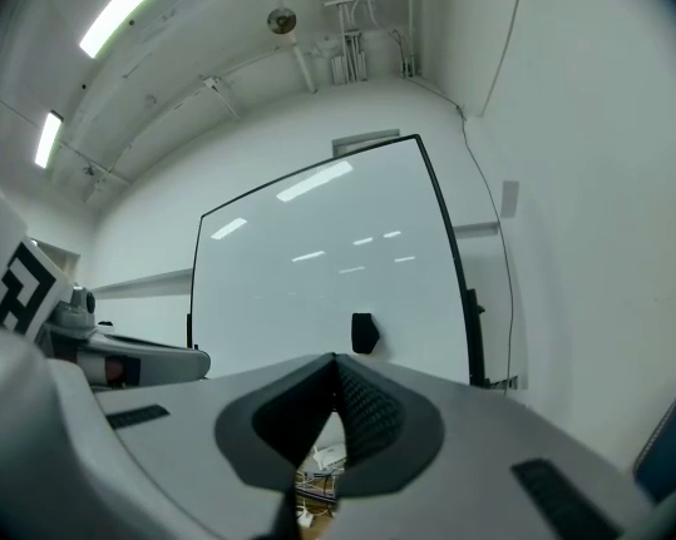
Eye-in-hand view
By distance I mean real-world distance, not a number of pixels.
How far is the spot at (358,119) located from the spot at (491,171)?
Around 0.98 m
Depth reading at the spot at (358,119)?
Around 1.16 m
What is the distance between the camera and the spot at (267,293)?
Around 0.66 m
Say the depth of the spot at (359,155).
Around 0.64 m
